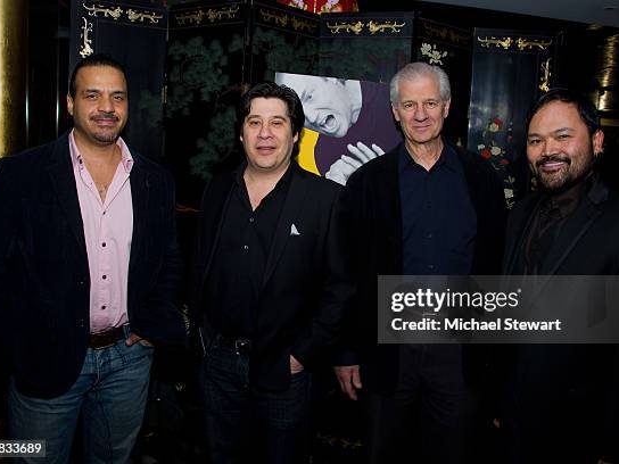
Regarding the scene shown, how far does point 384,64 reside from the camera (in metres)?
3.83

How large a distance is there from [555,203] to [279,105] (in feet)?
3.80

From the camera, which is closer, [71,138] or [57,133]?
[71,138]

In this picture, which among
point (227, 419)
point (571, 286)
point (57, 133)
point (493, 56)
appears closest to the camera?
point (571, 286)

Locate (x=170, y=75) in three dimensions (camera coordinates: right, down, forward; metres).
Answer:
(-0.96, -1.07, 3.73)

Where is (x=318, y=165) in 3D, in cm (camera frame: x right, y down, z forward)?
(5, -42, 341)

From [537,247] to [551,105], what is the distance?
546 mm

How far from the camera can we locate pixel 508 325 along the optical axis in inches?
83.2

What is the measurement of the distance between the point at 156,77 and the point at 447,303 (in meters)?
2.57

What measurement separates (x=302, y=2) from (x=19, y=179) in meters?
2.74

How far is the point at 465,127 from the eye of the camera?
4296 millimetres

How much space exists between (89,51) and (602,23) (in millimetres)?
6184

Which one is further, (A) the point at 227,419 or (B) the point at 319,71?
(B) the point at 319,71

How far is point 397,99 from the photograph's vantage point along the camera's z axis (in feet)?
8.14

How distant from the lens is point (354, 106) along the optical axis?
3.45m

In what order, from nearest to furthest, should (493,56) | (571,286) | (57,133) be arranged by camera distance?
(571,286)
(57,133)
(493,56)

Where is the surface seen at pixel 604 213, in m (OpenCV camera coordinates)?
(1.03, -0.07, 1.88)

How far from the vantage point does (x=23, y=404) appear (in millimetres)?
2096

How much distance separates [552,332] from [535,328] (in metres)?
0.06

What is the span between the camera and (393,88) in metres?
2.52

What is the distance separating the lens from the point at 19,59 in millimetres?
3371

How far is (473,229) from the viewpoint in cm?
235

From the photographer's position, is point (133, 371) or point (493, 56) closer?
point (133, 371)
